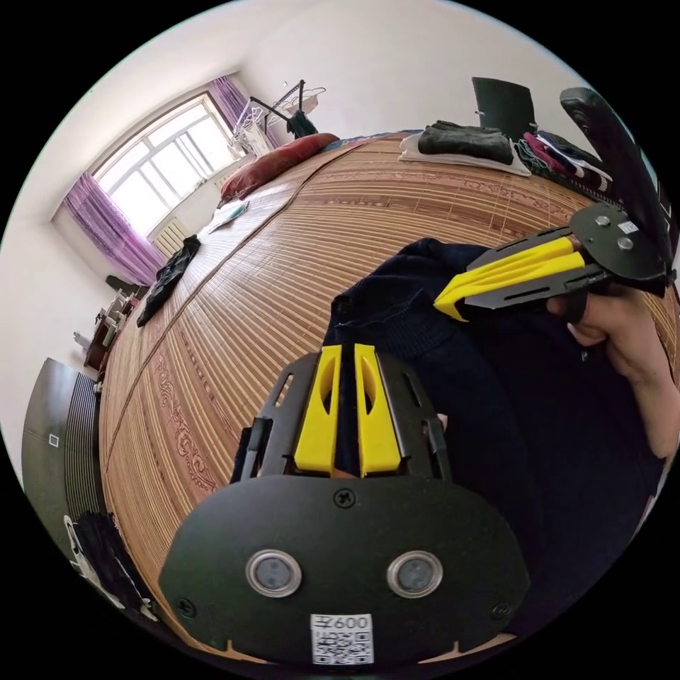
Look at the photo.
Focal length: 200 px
[request] For point (x=200, y=450) and point (x=222, y=341), which is farther from the camera?
(A) point (x=200, y=450)
(B) point (x=222, y=341)
[reply] B
[request] Find the depth of point (x=224, y=408).
(A) 61.1 centimetres
(B) 29.5 centimetres
(C) 42.4 centimetres
(D) 20.5 centimetres
[reply] B
[request] Need depth of point (x=207, y=388) from the camera.
(A) 56.4 centimetres
(B) 33.0 centimetres
(C) 164.7 centimetres
(D) 96.4 centimetres
[reply] B
